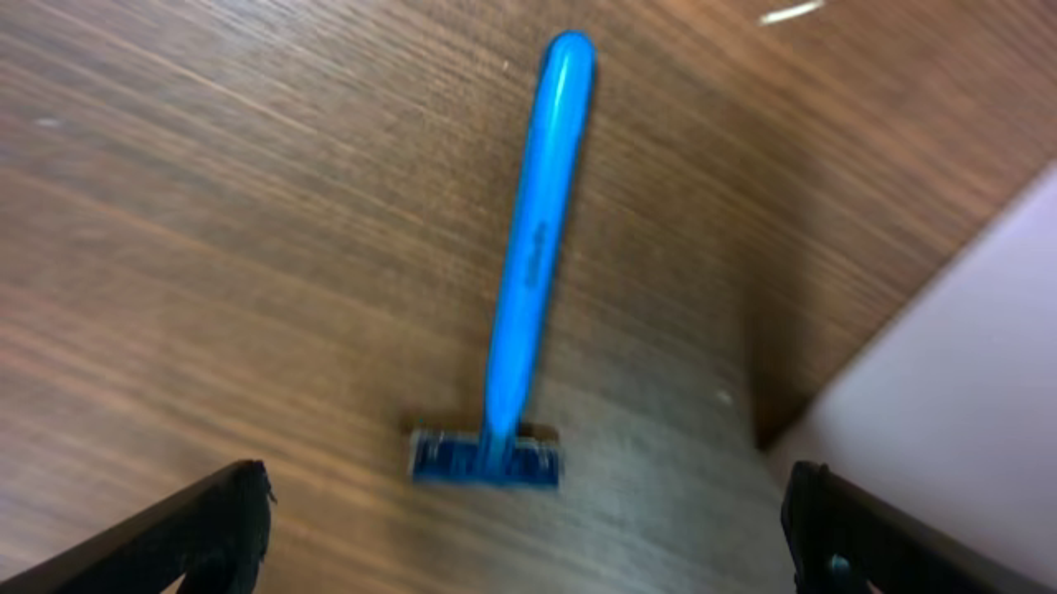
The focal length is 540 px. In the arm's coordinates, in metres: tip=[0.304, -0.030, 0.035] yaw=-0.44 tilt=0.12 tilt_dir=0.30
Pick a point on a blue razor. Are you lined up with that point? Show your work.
Blue razor: at (527, 282)
Where the gripper would land: (512, 386)
Gap right in the picture ≈ 0.004 m
Gap up in the picture ≈ 0.026 m
Picture right, in the arm's axes = (cos(yaw), sin(yaw)) = (cos(-0.44), sin(-0.44)) = (0.905, -0.426)
Picture up, in the arm's axes = (-sin(yaw), cos(yaw)) = (0.426, 0.905)
Move = gap right × picture right + gap up × picture up = 0.004 × (0.905, -0.426) + 0.026 × (0.426, 0.905) = (0.015, 0.022) m
Target = tip + move = (0.304, -0.030) + (0.015, 0.022) = (0.319, -0.008) m
Length of the move = √(0.015² + 0.022²) = 0.027 m
Lined up (within 0.02 m)? 0.027 ≥ 0.02, so no
